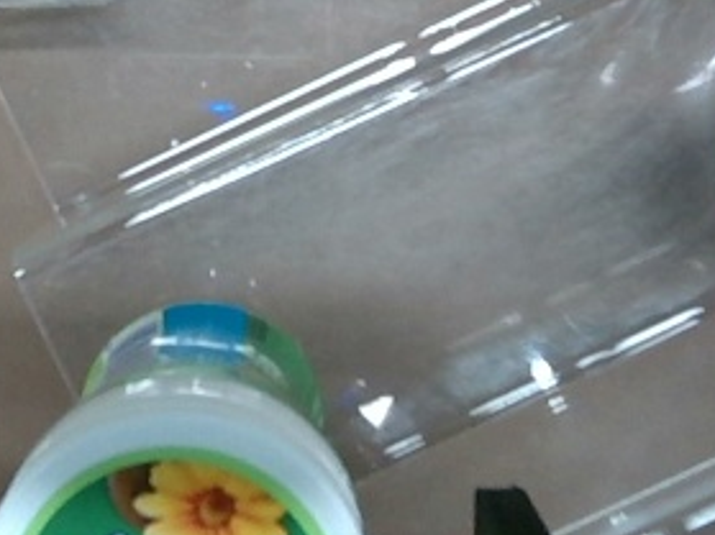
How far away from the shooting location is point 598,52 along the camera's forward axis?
11.85 inches

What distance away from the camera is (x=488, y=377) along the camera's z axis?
313mm

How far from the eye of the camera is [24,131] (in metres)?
0.289

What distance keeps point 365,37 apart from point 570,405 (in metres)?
0.130

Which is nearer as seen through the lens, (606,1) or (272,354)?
(272,354)

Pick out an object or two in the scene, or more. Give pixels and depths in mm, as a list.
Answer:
- rack [508, 213]: 306 mm

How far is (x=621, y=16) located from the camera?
0.983ft

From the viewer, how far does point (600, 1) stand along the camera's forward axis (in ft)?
0.979

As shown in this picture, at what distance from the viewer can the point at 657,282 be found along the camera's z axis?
31.3 cm

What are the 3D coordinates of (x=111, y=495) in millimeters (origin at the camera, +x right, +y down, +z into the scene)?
(-33, 30, 133)

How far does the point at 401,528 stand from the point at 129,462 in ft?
0.649

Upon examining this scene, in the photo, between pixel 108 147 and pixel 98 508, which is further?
pixel 108 147

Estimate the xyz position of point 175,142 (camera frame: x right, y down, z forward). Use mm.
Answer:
(-55, -38, 293)

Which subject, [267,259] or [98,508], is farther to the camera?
[267,259]

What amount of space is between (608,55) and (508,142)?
40 mm

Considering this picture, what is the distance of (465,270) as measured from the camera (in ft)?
1.009

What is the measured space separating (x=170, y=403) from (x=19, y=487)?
0.92 inches

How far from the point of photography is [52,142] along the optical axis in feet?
0.951
